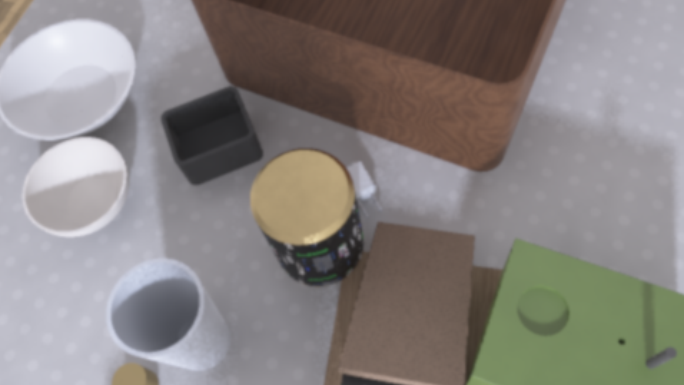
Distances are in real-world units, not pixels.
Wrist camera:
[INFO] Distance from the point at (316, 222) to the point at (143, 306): 5.6 inches
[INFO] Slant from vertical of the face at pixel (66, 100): 90°
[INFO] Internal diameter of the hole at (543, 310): 1.3 inches
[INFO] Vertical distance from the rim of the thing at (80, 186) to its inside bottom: 1.3 inches
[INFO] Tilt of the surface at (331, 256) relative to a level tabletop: 90°
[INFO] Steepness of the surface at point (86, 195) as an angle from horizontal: 0°
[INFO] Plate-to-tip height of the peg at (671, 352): 1.5 inches
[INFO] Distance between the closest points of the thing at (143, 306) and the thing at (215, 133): 4.4 inches
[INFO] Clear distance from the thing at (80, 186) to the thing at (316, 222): 5.1 inches
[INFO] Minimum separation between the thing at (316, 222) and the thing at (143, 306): 2.1 inches
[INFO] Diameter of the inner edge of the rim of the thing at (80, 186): 3.4 inches
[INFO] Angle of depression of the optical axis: 65°
